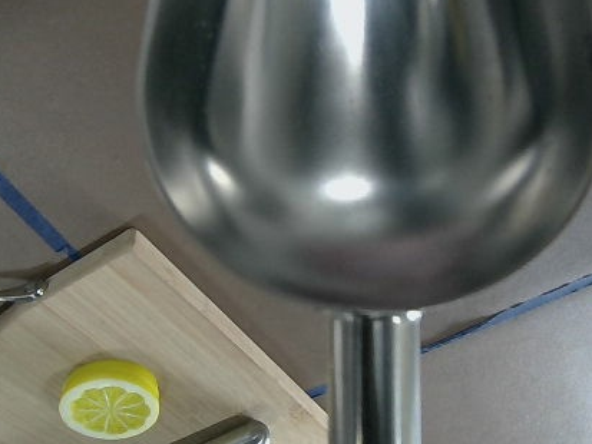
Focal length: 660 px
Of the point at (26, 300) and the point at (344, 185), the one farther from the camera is the point at (26, 300).
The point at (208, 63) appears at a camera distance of 85 millimetres.
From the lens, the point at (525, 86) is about 82 millimetres away.
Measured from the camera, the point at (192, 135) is 88 millimetres away.
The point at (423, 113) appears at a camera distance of 78 millimetres.
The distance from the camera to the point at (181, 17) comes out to 88 millimetres.
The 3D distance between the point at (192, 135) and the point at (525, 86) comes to 43 millimetres.
